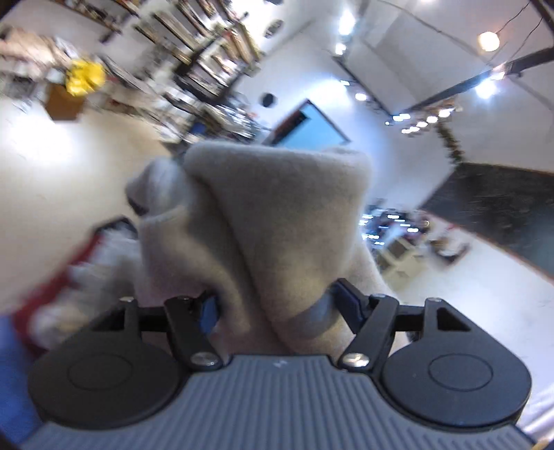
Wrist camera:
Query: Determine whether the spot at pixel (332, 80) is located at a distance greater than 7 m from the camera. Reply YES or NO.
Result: NO
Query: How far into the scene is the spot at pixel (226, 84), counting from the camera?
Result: It's about 3.93 m away.
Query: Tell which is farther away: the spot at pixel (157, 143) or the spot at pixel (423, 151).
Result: Farther: the spot at pixel (423, 151)
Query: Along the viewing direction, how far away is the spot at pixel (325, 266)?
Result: Estimated at 0.11 m.
